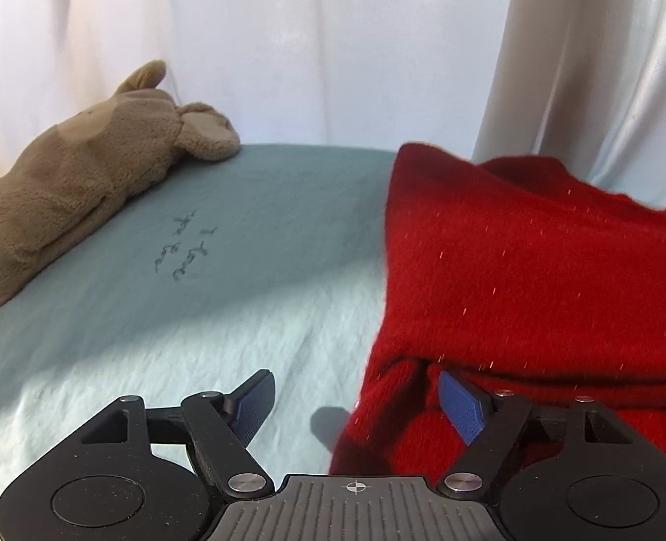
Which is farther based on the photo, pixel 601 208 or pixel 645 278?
pixel 601 208

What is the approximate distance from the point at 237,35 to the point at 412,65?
20.0 cm

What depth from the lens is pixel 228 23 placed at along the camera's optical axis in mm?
337

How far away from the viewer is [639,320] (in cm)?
15.0

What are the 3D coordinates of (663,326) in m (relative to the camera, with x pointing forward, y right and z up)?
(0.144, 0.186, -0.029)

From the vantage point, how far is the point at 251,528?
0.047 metres

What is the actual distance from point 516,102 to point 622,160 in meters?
0.148

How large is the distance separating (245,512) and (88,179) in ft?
1.133

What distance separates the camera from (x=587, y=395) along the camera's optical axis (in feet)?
0.451

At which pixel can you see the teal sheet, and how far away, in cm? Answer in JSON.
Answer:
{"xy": [266, 317], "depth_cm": 22.0}

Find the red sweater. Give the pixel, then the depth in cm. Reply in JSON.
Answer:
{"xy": [550, 283], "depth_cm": 17.5}

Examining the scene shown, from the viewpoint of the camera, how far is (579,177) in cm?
34.6

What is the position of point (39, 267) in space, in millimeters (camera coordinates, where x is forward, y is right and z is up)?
(270, -282, 8)

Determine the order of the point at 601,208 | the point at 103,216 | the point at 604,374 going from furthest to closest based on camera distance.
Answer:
the point at 103,216
the point at 601,208
the point at 604,374

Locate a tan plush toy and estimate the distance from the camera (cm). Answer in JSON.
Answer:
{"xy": [84, 180], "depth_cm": 28.4}

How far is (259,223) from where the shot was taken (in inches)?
11.28

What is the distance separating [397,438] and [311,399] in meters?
0.051

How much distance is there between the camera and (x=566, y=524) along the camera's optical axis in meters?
0.040

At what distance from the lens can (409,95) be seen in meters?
0.346

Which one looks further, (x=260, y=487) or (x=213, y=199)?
(x=213, y=199)
